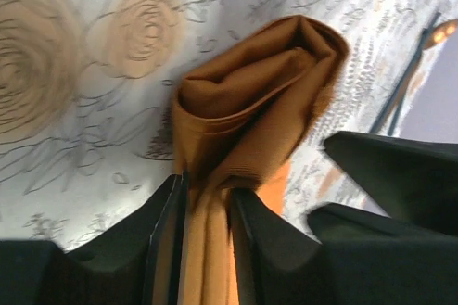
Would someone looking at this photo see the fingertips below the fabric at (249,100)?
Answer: yes
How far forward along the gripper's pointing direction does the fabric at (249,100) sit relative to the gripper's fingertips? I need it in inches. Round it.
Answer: 1
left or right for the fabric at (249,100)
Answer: right
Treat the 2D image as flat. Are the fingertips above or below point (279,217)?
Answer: above
